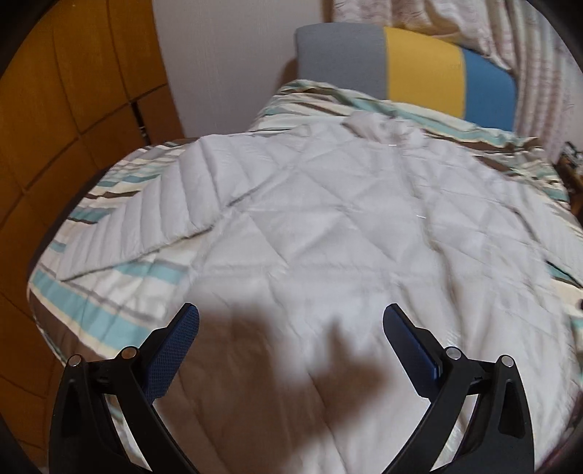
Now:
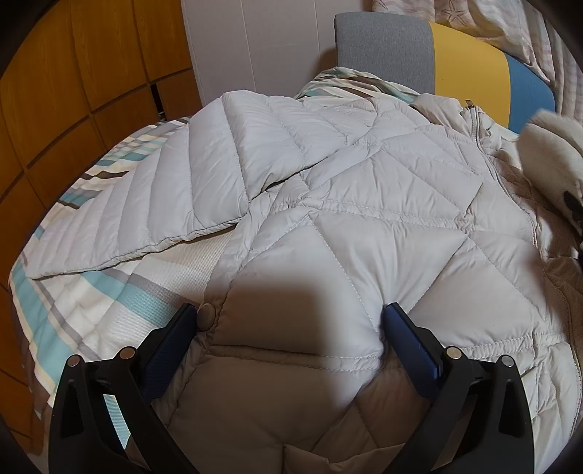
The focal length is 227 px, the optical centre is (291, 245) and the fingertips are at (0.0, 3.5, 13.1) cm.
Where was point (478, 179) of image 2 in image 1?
[373, 179]
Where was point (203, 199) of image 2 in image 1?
[196, 212]
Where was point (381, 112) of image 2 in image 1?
[313, 135]
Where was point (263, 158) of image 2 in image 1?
[228, 187]
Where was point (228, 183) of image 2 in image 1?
[209, 202]
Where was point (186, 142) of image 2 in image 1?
[179, 173]
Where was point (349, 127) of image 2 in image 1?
[283, 156]
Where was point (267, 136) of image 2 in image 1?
[230, 172]
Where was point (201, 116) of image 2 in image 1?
[187, 155]
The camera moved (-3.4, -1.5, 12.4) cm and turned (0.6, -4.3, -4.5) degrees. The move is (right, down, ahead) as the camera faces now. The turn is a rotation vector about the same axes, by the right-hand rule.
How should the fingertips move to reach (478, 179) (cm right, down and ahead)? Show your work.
In image 1: (373, 179)
Lens distortion: too large to triangulate
Depth ≈ 15.0 cm
Right of the camera ≈ 17.3 cm
Down from the camera ≈ -6.1 cm
Offset = (right, down, depth) − fingertips = (17.3, -6.1, 15.0) − (0.0, 3.5, 13.1) = (17.3, -9.6, 1.9) cm
Would closing now pinch that exact spot? no
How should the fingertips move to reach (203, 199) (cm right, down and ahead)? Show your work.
In image 1: (196, 212)
Lens distortion: too large to triangulate
Depth ≈ 15.5 cm
Right of the camera ≈ -6.5 cm
Down from the camera ≈ -3.3 cm
Offset = (right, down, depth) − fingertips = (-6.5, -3.3, 15.5) − (0.0, 3.5, 13.1) = (-6.5, -6.8, 2.4) cm
Would closing now pinch that exact spot? no
